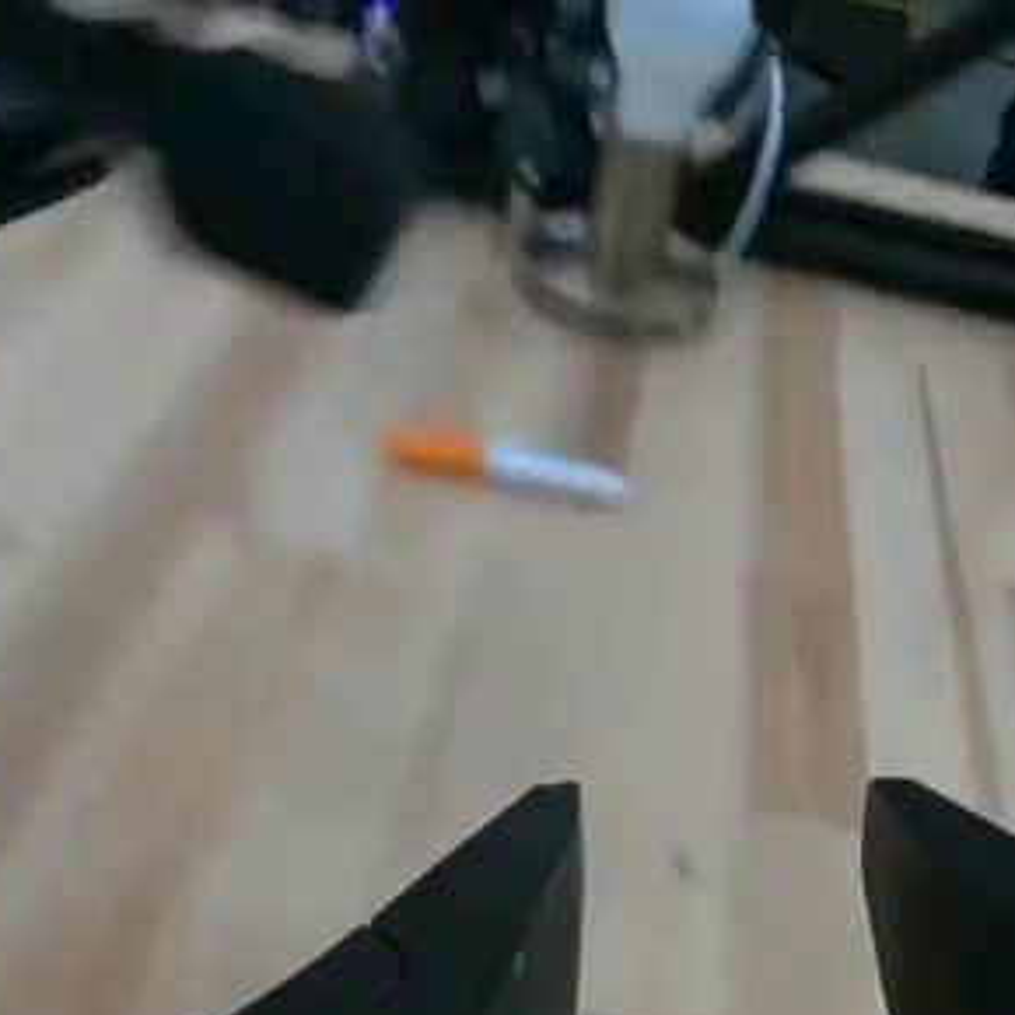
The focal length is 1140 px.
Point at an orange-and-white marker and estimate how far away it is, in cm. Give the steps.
Pixel: (449, 453)
Edge pixels: (385, 441), (623, 485)
Apparent span = sqrt((623 - 385)^2 + (485 - 441)^2) = 242 px
Actual span: about 8.9 cm
Distance from the camera = focal length * actual span / apparent span = 1140 * 8.9 / 242 = 41.9 cm
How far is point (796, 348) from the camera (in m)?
0.538
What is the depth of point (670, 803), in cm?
32.4
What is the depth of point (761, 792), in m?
0.334
